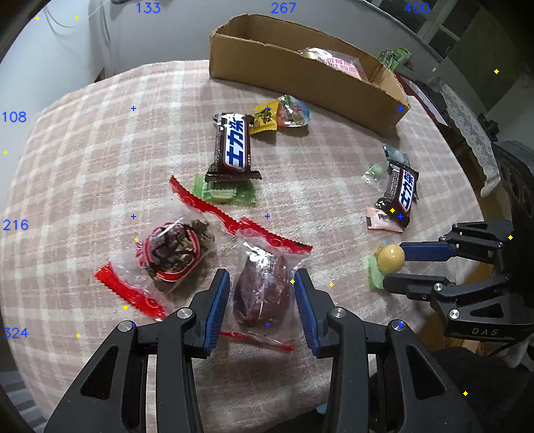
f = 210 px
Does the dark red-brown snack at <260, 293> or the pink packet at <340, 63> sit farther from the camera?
the pink packet
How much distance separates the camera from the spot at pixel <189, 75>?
0.20 metres
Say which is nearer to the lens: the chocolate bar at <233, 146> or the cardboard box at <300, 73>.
the chocolate bar
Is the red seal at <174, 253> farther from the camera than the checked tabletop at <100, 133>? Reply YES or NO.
NO
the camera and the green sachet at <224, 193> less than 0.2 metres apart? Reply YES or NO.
YES
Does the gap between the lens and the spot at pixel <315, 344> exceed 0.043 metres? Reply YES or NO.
YES
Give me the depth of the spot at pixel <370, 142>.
0.22 metres
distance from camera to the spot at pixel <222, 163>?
0.15 metres
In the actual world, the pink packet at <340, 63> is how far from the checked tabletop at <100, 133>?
0.32 metres
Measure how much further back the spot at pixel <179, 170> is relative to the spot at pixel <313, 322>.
0.08 metres
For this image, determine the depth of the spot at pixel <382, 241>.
0.17 metres
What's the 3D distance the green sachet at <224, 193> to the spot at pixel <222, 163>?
0.02 metres
